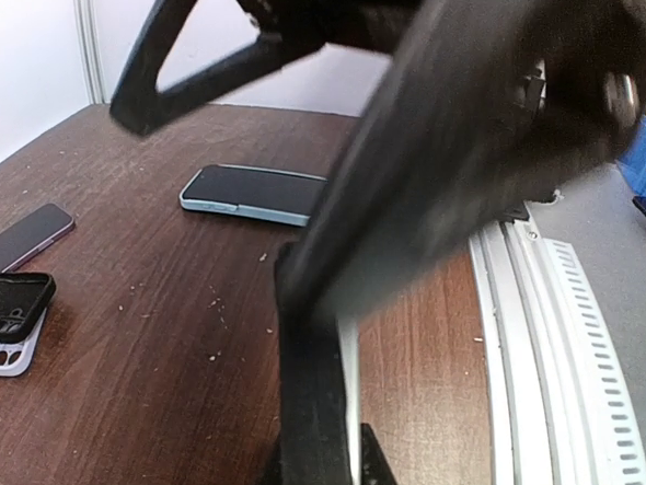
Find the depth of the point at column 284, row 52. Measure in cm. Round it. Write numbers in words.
twelve centimetres
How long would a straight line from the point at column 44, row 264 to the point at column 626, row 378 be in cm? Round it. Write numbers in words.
fifty-two centimetres
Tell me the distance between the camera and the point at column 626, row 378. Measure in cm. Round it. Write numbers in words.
twenty-one centimetres
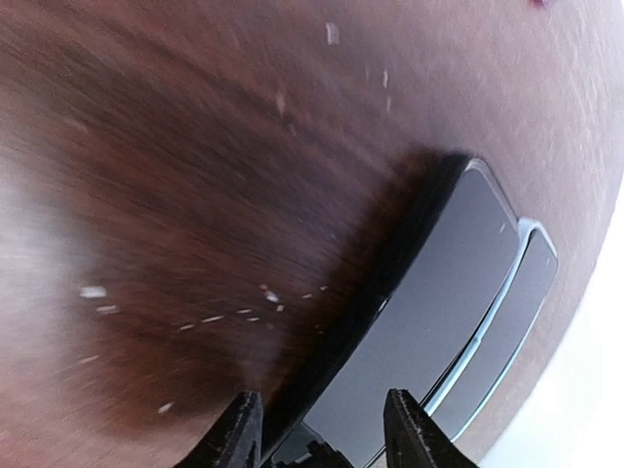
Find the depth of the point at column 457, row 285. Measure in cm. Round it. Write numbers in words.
twelve centimetres
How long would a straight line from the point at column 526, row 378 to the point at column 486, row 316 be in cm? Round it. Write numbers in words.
twenty-four centimetres
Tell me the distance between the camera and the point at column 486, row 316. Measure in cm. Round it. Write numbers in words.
fourteen centimetres
